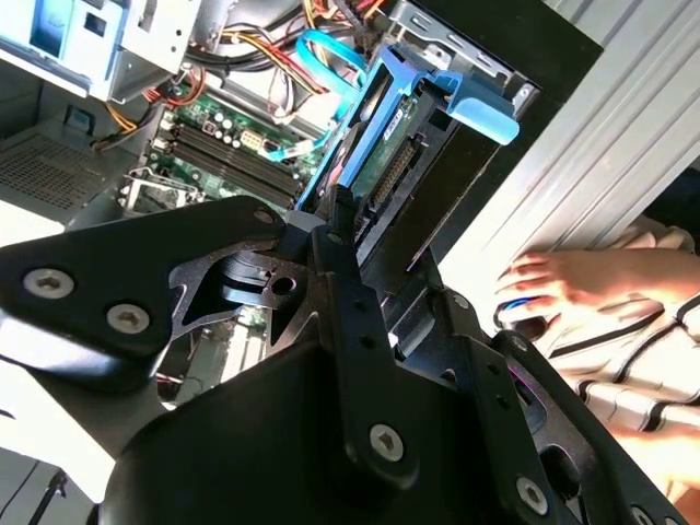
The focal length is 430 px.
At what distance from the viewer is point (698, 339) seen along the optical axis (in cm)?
57.8

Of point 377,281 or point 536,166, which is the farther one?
point 536,166

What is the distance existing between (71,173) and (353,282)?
1.210 ft

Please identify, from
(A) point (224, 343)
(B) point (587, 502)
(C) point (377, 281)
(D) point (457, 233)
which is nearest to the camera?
(B) point (587, 502)

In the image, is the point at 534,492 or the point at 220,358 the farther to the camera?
the point at 220,358

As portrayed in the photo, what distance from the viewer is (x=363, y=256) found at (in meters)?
0.141

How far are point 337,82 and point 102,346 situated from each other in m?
0.223

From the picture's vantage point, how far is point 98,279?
0.236ft

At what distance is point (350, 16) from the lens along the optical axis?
0.238 meters

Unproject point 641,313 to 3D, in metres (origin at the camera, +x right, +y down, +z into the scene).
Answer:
(0.398, 0.072, 0.582)

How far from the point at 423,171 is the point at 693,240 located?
0.917 m

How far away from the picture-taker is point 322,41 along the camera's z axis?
287mm

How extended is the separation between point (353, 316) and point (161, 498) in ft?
0.155

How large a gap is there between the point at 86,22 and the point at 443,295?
9.85 inches

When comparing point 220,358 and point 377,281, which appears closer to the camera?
point 377,281

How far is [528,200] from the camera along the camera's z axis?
496mm

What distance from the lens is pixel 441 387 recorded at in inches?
3.57

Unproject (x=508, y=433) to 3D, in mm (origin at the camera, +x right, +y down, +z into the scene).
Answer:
(29, 32, 79)

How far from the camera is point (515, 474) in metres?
0.071

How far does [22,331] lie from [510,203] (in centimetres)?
50.1

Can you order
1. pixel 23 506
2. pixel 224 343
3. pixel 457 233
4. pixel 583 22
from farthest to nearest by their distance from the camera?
1. pixel 23 506
2. pixel 224 343
3. pixel 583 22
4. pixel 457 233

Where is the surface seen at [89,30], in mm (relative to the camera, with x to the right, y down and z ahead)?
(-146, -129, 240)

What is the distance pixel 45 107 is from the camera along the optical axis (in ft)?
1.356
